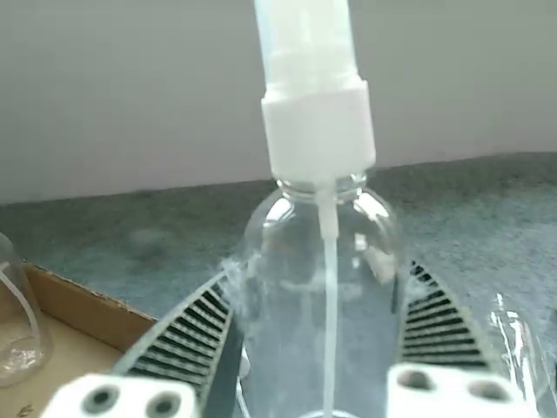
Not the pixel distance, the real one: how far is pixel (302,64) from pixel (339,305)? Reply in plain English.
Looks like 5.9 cm.
In terms of distance to the camera, which is greater: pixel (163,126) or pixel (404,318)? Reply in plain English.
Pixel (163,126) is farther.
Say the depth of pixel (176,70). Reply in plain English.
40.6 cm from the camera.
How far into the scene is pixel (339,305), counting from the camera? Reply in plain English.
It's 10.0 cm away.
